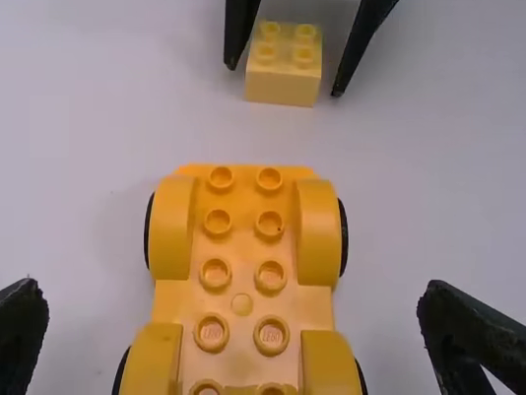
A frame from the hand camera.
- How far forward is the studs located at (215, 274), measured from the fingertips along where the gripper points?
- 1.7 centimetres
